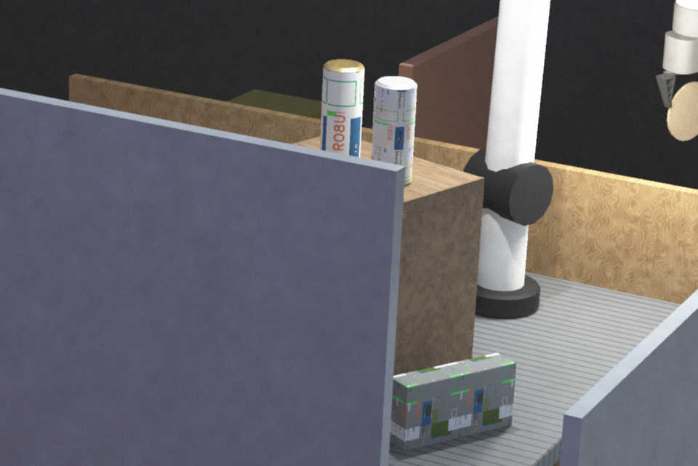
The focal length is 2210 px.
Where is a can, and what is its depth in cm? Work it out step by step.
Location: (394, 122)
Opposite edges: (372, 129), (413, 132)
Span in pixels = sqrt((413 - 372)**2 + (132 - 129)**2) = 41 px
Physical span ~ 5.2 cm
Distance = focal length * physical span / span in pixels = 2210 * 5.2 / 41 = 280.3 cm
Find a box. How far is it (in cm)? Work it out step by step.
Location: (451, 401)
Opposite edges: (444, 365), (460, 437)
Span in pixels = sqrt((460 - 444)**2 + (437 - 365)**2) = 74 px
Physical span ~ 9.4 cm
Distance = focal length * physical span / span in pixels = 2210 * 9.4 / 74 = 280.7 cm
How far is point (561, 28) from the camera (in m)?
5.542
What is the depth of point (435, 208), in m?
2.812
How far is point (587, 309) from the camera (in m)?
3.255
